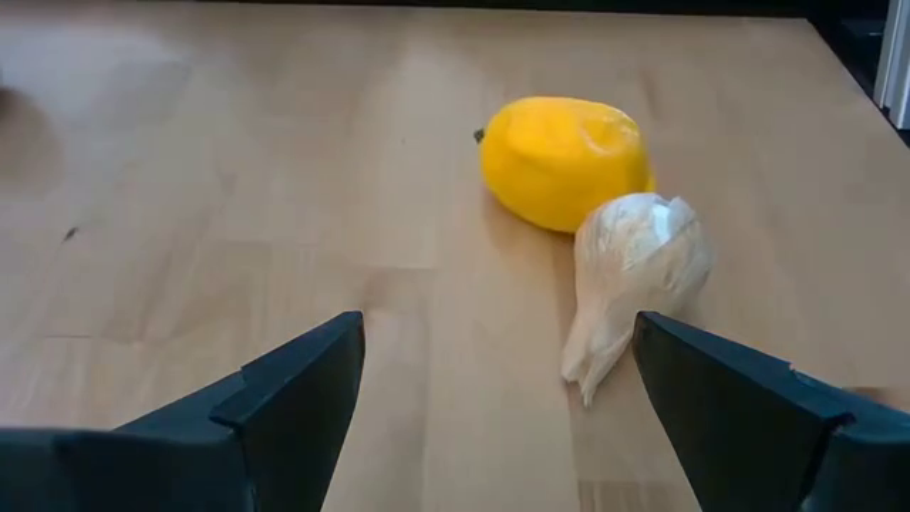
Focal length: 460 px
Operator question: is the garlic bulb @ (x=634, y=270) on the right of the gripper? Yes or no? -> Yes.
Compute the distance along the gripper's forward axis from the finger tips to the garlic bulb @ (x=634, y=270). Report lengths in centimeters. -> Around 3.5cm.
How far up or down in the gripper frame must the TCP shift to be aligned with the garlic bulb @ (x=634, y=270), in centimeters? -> Up by 0.4cm.
